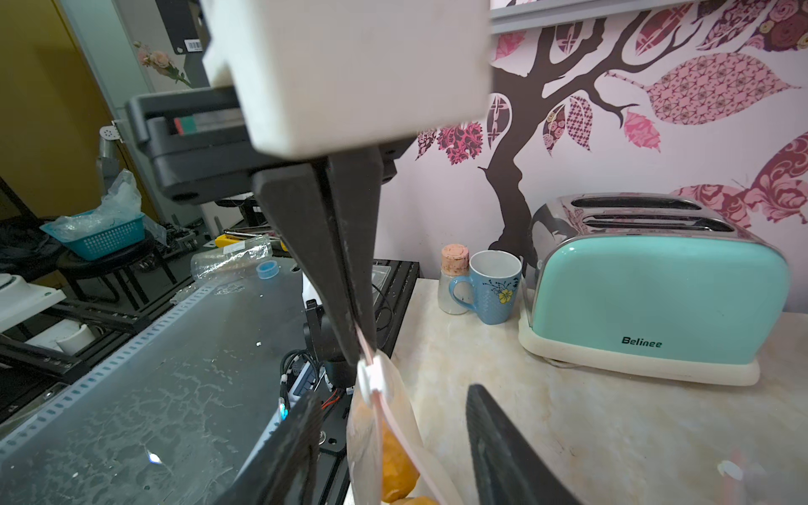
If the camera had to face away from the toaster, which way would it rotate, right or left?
left
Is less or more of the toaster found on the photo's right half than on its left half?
more
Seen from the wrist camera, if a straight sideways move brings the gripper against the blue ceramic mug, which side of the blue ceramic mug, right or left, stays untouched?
right
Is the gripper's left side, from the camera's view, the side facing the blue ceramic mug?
no
